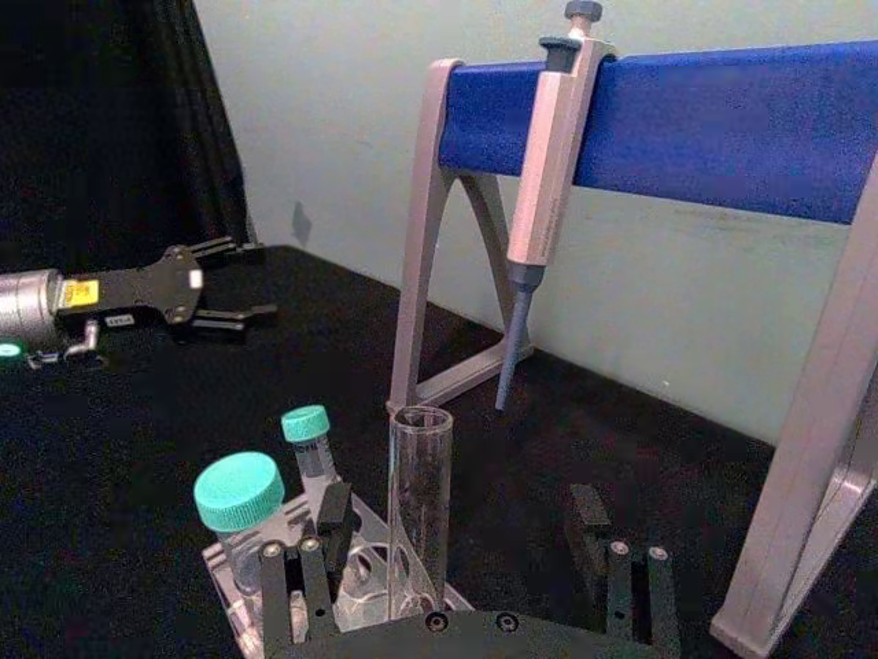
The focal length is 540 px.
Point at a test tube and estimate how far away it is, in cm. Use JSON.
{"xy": [419, 488], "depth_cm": 15.2}
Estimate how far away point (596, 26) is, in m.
0.398
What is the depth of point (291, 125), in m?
0.793
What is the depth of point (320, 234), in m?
0.853
